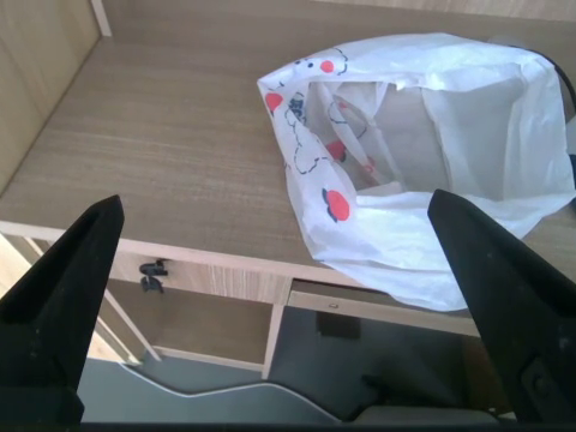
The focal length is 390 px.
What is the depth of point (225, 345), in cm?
92.8
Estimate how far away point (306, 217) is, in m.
0.352
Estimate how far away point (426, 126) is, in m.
0.472
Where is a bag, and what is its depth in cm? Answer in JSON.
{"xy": [412, 114], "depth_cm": 48.2}
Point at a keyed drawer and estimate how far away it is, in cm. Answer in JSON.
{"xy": [198, 277], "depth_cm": 48.0}
